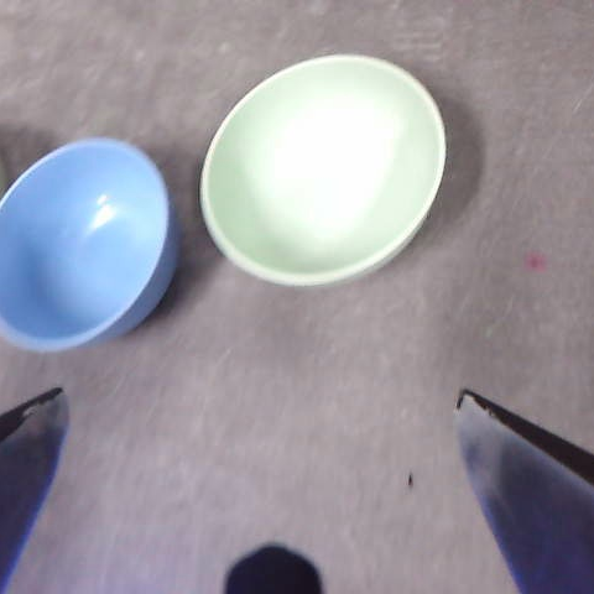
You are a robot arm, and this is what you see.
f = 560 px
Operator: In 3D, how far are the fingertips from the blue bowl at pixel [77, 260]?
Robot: approx. 307 mm
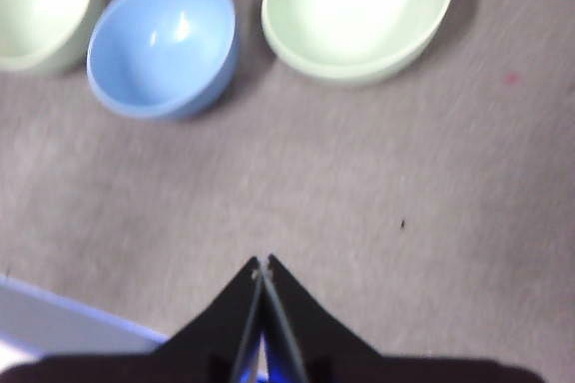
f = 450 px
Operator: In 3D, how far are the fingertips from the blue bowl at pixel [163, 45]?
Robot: approx. 347 mm
